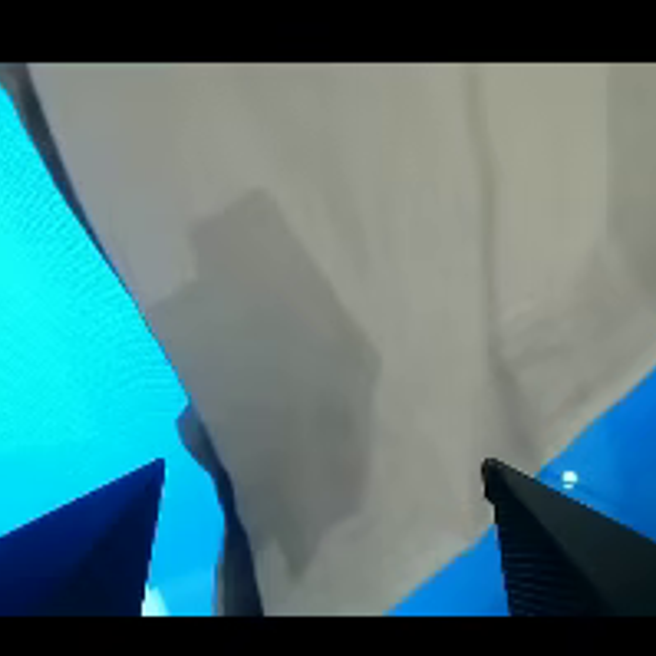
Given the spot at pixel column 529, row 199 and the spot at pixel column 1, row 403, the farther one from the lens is the spot at pixel column 529, row 199.
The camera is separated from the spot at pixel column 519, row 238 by 0.250 metres.
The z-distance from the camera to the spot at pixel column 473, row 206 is 0.239 metres.
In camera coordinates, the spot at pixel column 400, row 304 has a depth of 0.225 metres.
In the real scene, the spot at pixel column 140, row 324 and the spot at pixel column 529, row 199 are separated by 0.133 metres, point to point.
